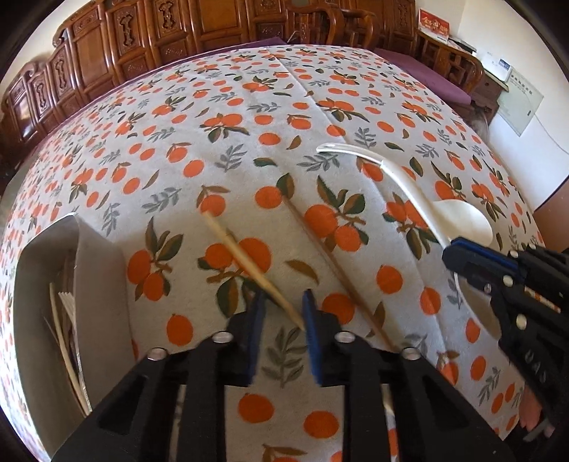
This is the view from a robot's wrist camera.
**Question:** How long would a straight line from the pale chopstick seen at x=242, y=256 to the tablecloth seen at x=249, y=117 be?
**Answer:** 6.4 inches

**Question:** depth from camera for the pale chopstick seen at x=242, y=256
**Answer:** 5.6 inches

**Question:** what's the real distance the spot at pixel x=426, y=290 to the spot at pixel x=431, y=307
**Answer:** 0.5 inches

